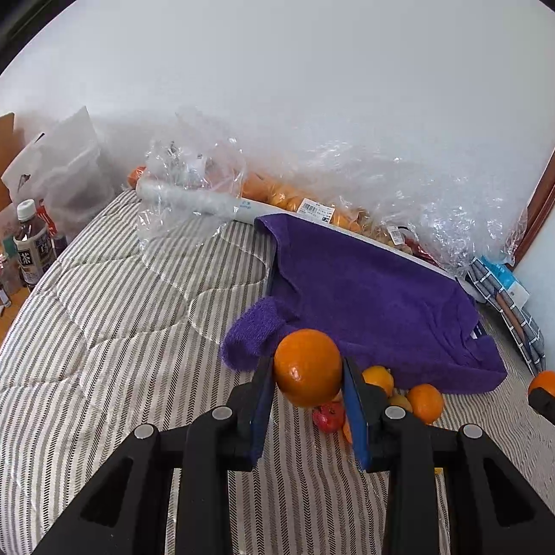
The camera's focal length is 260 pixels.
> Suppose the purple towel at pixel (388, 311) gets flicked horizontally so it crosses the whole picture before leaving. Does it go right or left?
Left
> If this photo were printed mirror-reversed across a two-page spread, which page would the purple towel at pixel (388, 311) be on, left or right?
Left
